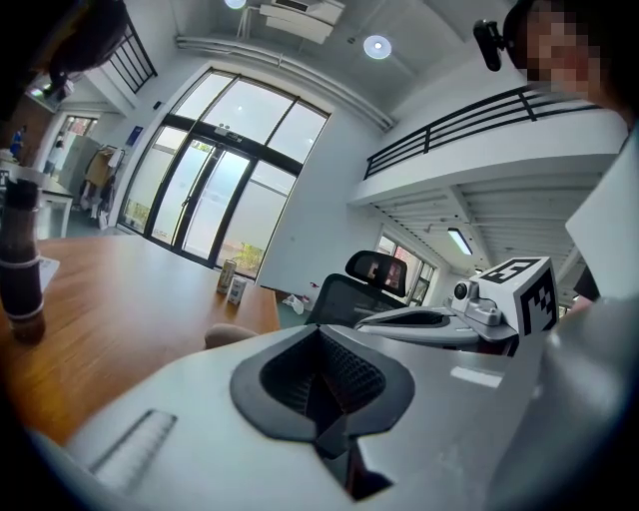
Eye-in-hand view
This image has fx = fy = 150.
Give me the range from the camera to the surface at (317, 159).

Roughly 284.7 cm.

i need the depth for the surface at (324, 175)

Roughly 293.1 cm.

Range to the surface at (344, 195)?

Roughly 310.1 cm.

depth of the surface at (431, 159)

Roughly 146.7 cm.

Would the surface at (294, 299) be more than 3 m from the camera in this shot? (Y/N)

N.

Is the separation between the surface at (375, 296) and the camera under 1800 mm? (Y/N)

Y.

